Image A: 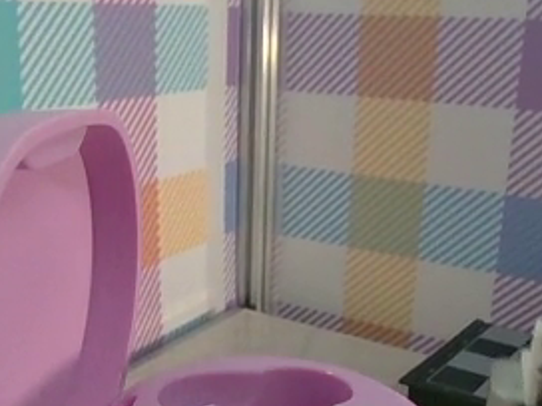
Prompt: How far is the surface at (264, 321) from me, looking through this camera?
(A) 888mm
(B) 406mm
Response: (A) 888mm

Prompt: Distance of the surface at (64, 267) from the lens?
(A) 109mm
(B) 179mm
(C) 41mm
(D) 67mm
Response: (A) 109mm

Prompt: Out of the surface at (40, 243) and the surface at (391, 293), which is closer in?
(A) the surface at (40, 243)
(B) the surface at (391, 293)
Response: (A) the surface at (40, 243)

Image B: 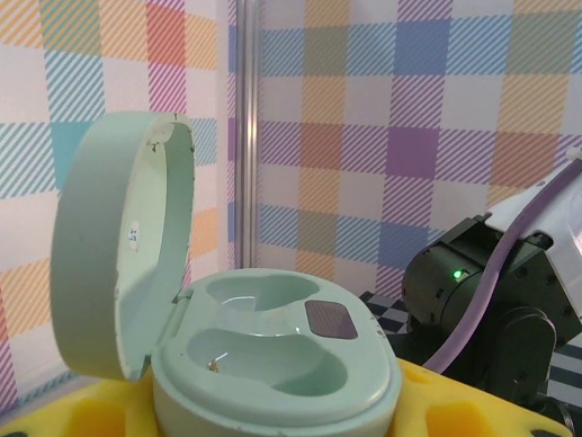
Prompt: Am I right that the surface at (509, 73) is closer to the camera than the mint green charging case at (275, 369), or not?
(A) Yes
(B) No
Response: (B) No

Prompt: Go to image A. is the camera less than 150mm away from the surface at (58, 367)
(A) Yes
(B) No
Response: (A) Yes

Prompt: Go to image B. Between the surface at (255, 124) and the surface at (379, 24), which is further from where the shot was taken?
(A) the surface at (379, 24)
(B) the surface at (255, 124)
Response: (B) the surface at (255, 124)

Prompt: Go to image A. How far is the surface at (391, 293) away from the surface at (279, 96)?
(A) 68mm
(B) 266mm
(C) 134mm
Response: (B) 266mm

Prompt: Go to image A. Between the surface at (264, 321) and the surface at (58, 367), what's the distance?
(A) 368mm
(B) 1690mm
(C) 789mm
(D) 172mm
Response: (C) 789mm

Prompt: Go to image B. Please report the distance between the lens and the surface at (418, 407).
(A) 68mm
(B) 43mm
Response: (A) 68mm

